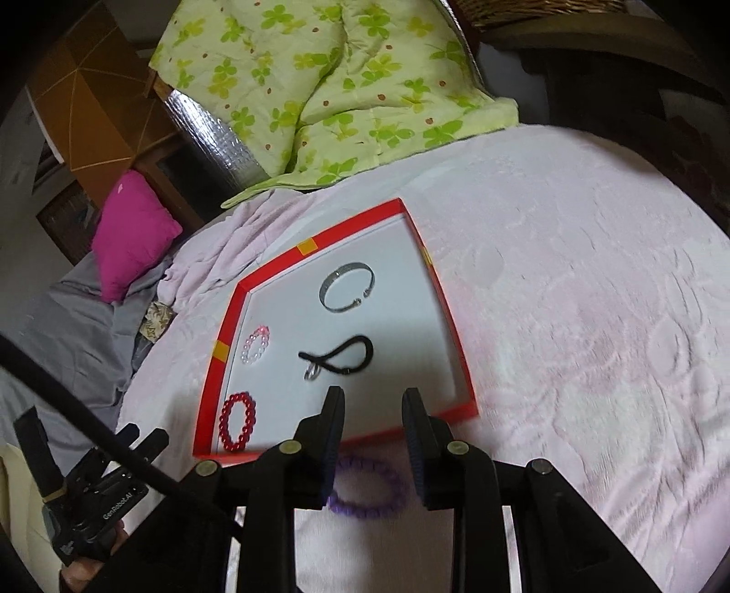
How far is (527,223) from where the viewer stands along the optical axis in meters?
0.251

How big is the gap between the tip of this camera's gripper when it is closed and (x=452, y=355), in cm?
9.3

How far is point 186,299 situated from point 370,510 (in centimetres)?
67.4

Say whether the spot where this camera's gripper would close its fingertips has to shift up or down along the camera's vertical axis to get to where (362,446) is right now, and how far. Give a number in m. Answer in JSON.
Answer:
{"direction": "down", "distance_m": 0.049}

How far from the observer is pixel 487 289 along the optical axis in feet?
0.740

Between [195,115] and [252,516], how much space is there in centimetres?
118.7

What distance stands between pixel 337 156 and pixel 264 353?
55.8cm

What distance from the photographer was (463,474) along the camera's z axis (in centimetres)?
6.7

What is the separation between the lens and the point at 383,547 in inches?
5.42

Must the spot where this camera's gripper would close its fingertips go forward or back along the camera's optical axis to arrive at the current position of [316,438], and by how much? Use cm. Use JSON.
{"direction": "back", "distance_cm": 4.5}

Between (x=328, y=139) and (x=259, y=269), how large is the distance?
19.91 inches

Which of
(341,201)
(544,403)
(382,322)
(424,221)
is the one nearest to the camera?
(544,403)

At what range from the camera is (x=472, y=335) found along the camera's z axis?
0.677 ft

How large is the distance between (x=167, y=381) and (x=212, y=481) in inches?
18.59

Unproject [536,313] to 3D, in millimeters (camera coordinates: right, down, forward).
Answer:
(131, -6, 193)

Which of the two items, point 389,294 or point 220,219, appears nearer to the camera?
point 389,294

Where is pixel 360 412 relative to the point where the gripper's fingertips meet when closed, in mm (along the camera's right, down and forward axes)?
(-8, 33, 77)

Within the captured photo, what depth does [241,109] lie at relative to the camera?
0.631 m

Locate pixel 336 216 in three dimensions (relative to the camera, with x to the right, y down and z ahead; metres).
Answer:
(-0.057, -0.179, 0.455)

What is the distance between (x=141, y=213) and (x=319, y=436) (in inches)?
36.83

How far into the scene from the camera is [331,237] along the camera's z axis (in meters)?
0.354

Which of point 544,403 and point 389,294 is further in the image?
point 389,294

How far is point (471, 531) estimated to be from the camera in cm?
4.6

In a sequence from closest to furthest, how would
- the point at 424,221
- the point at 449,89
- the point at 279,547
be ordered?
1. the point at 279,547
2. the point at 424,221
3. the point at 449,89

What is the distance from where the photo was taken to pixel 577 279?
0.625ft

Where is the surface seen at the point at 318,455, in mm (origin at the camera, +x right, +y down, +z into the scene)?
(-15, 40, 76)

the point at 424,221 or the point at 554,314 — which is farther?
the point at 424,221
